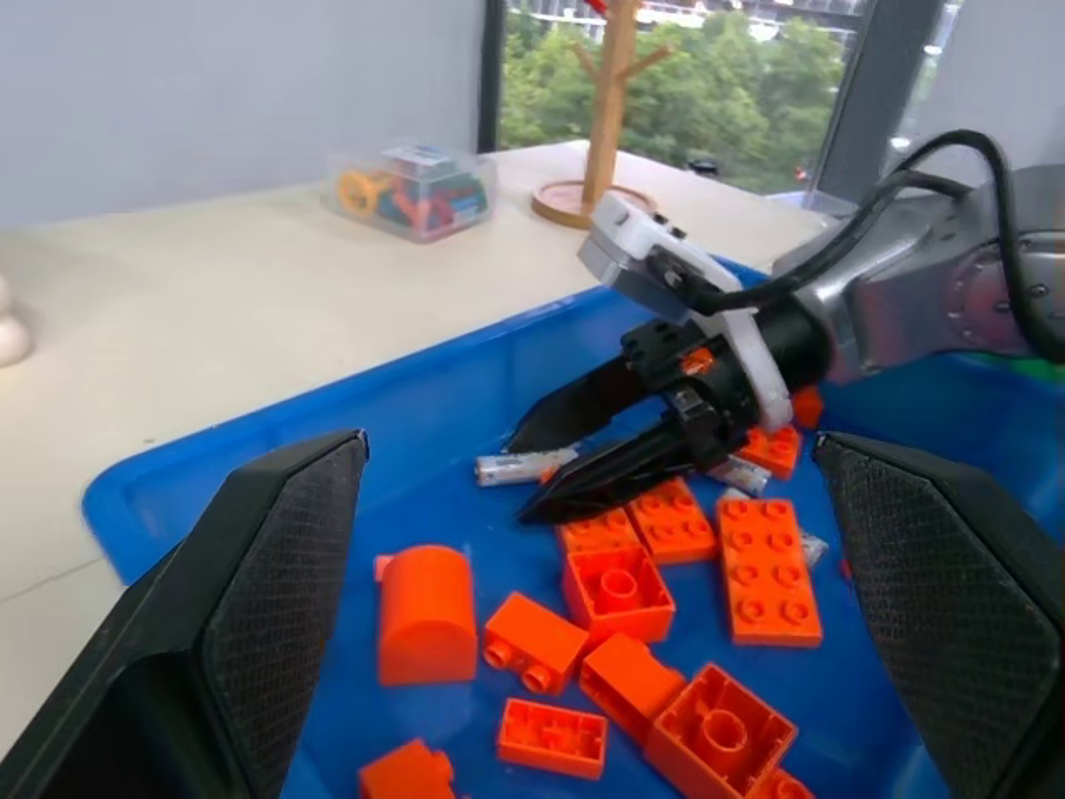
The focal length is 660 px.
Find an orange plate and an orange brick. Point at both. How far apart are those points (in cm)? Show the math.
Orange plate: pixel (541, 736), depth ~ 19.5 cm
Orange brick: pixel (767, 575), depth ~ 24.7 cm
Gap across the image ~ 9.3 cm
Depth gap = 24.7 - 19.5 = 5.2 cm
Distance = sqrt(gap across the image**2 + depth gap**2) = sqrt(9.3**2 + 5.2**2) = 10.7 cm
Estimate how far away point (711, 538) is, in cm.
26.8
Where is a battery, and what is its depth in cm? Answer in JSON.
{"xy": [496, 470], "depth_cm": 29.3}
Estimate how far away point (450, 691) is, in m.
0.215
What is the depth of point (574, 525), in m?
0.266
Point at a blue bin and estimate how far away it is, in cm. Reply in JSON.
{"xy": [438, 408], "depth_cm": 28.4}
